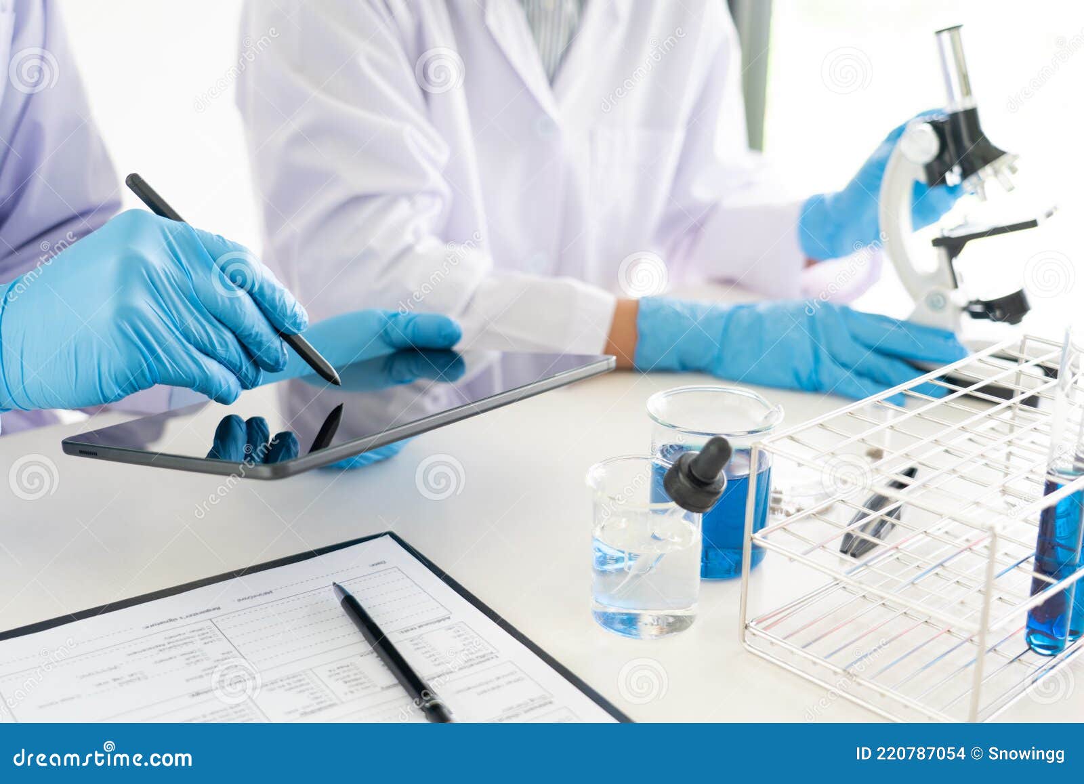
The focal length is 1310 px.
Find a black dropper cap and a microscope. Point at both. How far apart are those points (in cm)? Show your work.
Black dropper cap: pixel (698, 476), depth ≈ 52.2 cm
Microscope: pixel (948, 166), depth ≈ 77.2 cm
Difference across the image ≈ 24.3 cm
Depth difference = 77.2 - 52.2 = 25.0 cm
Straight-line distance = √(difference across the image² + depth difference²) = √(24.3² + 25.0²) = 34.9 cm
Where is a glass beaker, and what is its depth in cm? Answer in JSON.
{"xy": [742, 431], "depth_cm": 60.8}
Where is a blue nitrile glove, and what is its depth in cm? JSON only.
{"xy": [791, 346], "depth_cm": 82.7}
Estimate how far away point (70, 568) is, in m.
0.606
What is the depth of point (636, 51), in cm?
101.9
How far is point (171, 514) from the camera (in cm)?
65.0
